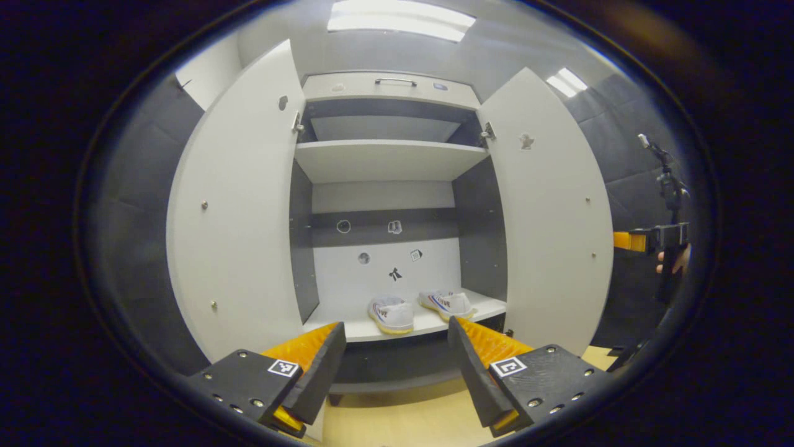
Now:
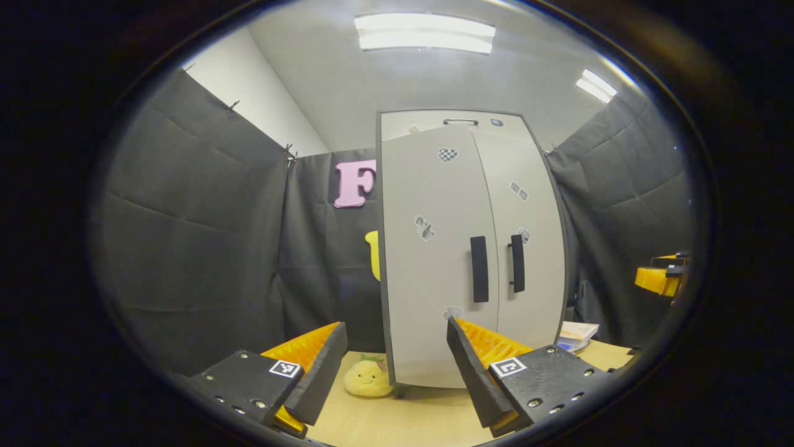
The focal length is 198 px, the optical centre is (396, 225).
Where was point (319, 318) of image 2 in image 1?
hidden
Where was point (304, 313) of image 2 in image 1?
hidden
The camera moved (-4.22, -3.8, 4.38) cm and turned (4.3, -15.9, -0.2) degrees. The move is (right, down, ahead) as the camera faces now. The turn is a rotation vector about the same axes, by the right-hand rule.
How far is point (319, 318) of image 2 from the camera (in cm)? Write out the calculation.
Same point in image 1: hidden, so can't triangulate
Depth ≈ 80.4 cm
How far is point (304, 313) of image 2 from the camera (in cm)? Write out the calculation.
Same point in image 1: hidden, so can't triangulate
Depth ≈ 80.8 cm
